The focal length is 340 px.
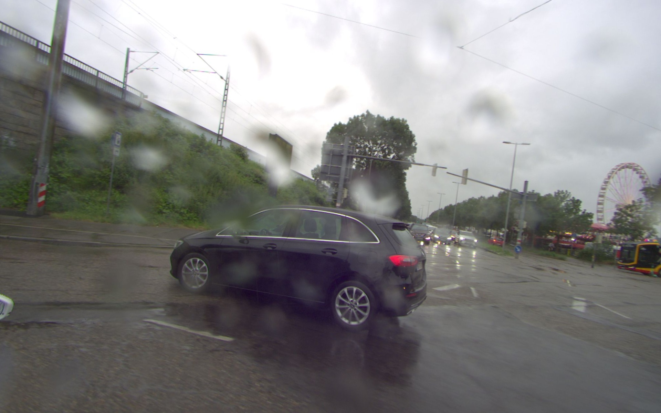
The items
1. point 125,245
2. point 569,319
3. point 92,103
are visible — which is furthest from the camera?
point 92,103

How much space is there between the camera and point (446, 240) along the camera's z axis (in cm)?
3485

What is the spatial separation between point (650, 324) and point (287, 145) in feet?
79.2

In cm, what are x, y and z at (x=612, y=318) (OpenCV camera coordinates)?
(592, 209, 718)

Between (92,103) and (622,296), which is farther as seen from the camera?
(92,103)

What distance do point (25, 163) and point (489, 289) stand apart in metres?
19.5

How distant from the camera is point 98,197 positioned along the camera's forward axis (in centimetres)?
1516

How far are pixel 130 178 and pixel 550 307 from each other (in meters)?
16.9

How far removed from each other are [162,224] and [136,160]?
13.6 ft

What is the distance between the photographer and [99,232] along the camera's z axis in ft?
36.9

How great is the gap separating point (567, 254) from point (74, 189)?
6001 centimetres

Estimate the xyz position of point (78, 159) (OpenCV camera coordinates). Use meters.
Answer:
(-11.94, -2.57, 16.00)

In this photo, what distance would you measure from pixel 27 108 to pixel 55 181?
3.70m

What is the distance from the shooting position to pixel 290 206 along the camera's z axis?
2553 cm

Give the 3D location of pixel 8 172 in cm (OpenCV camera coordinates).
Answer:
(-1402, -179, 1471)

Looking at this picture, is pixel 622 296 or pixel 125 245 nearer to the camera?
pixel 125 245

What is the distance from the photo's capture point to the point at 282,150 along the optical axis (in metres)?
26.6

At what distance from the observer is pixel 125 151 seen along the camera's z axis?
55.0 feet

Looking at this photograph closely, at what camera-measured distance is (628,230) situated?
4222 cm

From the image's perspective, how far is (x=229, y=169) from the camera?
934 inches

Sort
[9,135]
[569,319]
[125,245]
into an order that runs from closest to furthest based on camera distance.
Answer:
[569,319]
[125,245]
[9,135]

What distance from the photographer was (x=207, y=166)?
20031mm

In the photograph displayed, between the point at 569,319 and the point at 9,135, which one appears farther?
the point at 9,135
